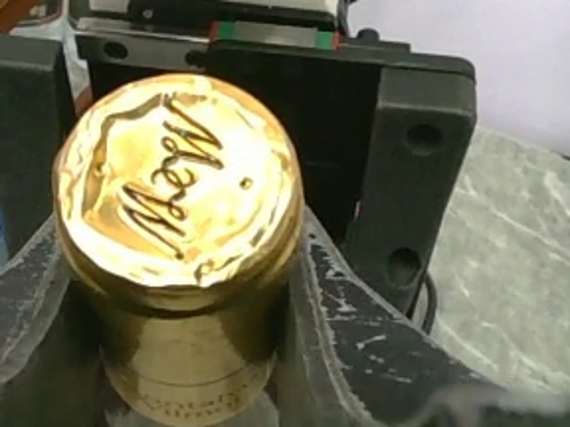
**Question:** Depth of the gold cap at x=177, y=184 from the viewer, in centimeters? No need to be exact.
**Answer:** The camera is 10 centimeters from the gold cap at x=177, y=184.

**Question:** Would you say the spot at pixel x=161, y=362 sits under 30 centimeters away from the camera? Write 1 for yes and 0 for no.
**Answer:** 1

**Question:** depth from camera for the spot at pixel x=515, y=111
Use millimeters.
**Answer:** Estimated at 777 millimeters.

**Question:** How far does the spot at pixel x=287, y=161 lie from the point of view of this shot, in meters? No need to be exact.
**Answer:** Its depth is about 0.10 meters.

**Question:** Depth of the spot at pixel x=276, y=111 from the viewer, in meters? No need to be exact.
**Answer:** The spot at pixel x=276, y=111 sits about 0.20 meters away.

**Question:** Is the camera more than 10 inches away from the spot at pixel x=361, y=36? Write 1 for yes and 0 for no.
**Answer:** 0

